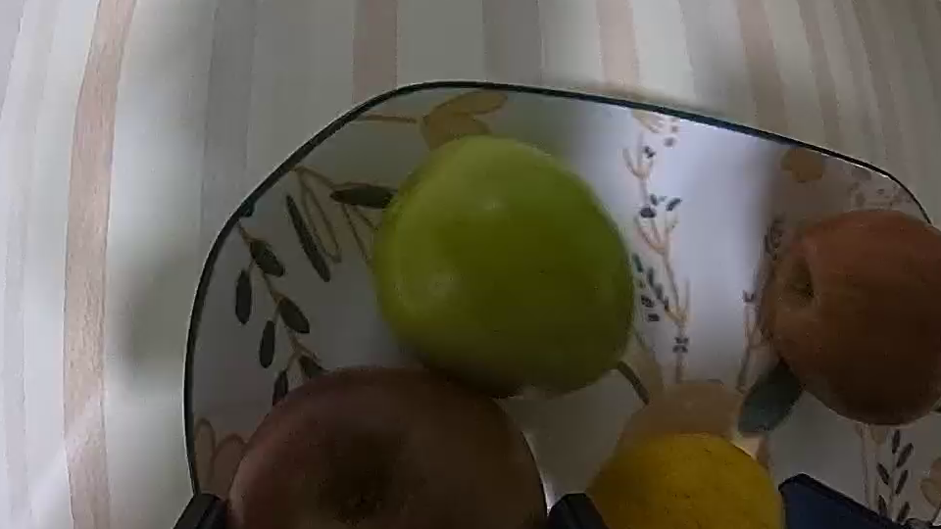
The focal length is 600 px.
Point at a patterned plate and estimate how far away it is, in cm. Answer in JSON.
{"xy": [706, 198], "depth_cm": 15.8}
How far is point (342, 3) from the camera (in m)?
0.159
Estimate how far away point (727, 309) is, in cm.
16.5
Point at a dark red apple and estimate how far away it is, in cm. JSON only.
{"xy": [869, 304], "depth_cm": 11.9}
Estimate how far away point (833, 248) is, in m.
0.129
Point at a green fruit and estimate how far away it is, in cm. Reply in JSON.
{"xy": [499, 264], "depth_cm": 10.7}
